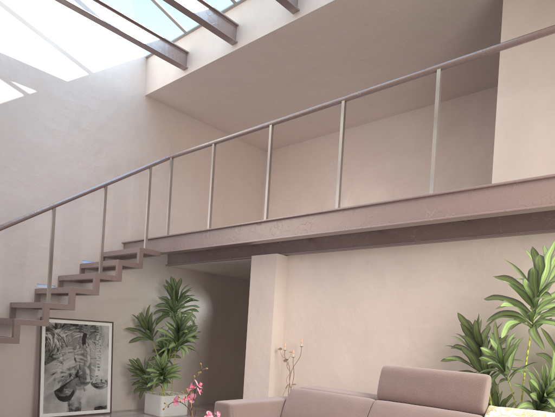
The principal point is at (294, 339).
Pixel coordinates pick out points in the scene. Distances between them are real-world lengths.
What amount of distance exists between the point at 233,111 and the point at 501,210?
16.1ft

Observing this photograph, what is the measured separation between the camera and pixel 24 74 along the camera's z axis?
18.1 ft

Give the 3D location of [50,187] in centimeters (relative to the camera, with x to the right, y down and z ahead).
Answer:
(-287, -180, 579)

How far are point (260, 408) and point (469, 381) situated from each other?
1580 millimetres

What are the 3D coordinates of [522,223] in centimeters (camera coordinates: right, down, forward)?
(181, -92, 389)

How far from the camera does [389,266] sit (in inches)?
184

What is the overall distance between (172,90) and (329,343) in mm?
4093

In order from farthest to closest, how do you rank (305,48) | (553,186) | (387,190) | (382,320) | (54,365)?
(387,190) → (54,365) → (305,48) → (382,320) → (553,186)

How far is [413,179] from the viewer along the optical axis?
6.56m

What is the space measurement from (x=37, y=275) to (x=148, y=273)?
147 centimetres

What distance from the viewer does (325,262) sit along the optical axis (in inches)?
204

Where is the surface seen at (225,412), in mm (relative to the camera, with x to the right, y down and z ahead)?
(-510, 539, 3664)

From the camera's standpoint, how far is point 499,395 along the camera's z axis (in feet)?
12.8

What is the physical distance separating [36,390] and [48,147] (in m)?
2.84

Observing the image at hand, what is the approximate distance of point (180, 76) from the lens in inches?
241

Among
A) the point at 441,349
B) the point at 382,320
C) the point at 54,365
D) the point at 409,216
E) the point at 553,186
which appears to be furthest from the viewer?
the point at 54,365

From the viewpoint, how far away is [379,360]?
4.71 metres

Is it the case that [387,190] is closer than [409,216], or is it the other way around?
[409,216]

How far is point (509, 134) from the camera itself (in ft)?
13.4

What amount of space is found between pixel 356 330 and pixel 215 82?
148 inches

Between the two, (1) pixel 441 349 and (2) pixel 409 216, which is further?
(1) pixel 441 349

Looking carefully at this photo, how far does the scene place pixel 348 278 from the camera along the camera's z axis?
4.98m
